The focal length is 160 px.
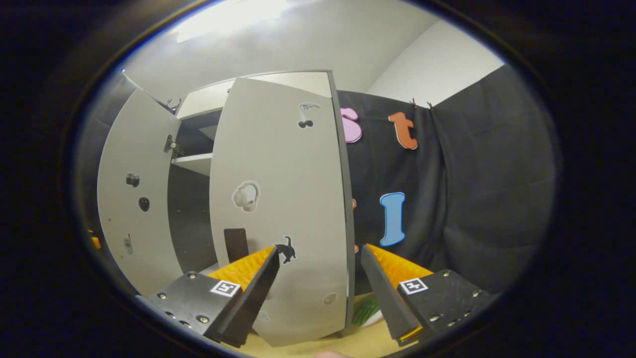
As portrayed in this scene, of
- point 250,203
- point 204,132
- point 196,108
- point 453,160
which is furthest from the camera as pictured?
point 453,160

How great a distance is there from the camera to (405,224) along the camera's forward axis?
0.745 meters

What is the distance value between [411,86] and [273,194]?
5.154 ft

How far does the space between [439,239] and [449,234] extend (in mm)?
82

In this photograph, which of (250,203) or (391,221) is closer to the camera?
(250,203)

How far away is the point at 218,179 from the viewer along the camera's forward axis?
0.788ft

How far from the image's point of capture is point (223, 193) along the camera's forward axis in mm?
243

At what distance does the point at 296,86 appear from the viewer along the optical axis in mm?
372

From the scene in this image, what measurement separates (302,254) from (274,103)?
0.372 meters

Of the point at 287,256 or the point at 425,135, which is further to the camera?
the point at 425,135

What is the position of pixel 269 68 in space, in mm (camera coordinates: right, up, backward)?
(-561, 1452, -1285)

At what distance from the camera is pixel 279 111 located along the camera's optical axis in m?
0.306

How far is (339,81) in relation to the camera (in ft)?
5.392

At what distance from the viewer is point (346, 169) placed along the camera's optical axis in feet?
1.160

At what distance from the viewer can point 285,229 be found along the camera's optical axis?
0.939ft

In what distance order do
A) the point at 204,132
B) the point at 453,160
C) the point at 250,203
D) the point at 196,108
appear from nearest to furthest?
the point at 250,203, the point at 196,108, the point at 204,132, the point at 453,160

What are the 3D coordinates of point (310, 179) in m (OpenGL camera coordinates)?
(-0.016, 0.008, -0.319)

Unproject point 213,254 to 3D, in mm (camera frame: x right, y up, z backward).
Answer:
(-463, -361, -520)

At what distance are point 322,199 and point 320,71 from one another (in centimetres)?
44.9

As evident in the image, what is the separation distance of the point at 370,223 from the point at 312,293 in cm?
51.9

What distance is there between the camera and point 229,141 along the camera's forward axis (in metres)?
0.255

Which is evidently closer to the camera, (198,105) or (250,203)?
(250,203)

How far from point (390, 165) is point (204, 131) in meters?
0.873
